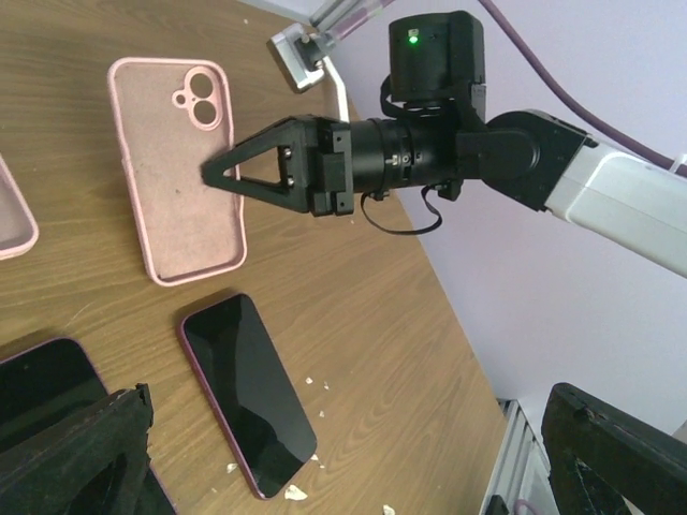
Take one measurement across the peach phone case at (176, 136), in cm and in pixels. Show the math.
Real size ≈ 15.0 cm
Edge pixels: (163, 59), (200, 278)
Size in the image = √((200 - 163)² + (278 - 59)²) = 222 px
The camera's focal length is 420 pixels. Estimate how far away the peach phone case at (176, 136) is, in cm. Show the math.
Depth = focal length · real size / size in the image = 420 · 15.0 / 222 = 28.4 cm
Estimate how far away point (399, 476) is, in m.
0.425
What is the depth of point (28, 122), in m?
0.273
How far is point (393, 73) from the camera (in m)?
0.323
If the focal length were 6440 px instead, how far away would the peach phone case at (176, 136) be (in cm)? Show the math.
Depth = focal length · real size / size in the image = 6440 · 15.0 / 222 = 435.1 cm
